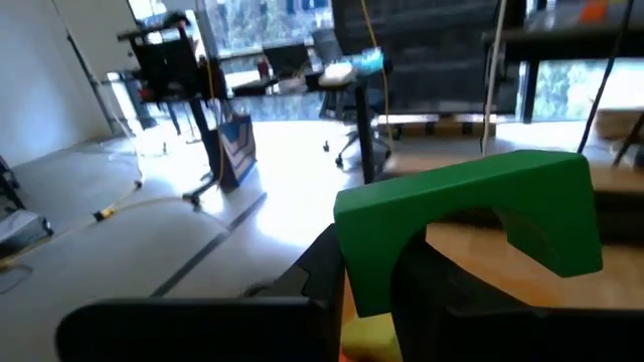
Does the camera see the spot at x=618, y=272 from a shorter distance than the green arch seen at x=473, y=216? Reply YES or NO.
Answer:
YES
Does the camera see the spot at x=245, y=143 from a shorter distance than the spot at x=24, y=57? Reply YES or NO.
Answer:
YES
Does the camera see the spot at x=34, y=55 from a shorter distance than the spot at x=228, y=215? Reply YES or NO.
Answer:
NO
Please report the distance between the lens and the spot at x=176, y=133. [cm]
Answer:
387
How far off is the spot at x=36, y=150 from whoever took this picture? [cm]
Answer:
393
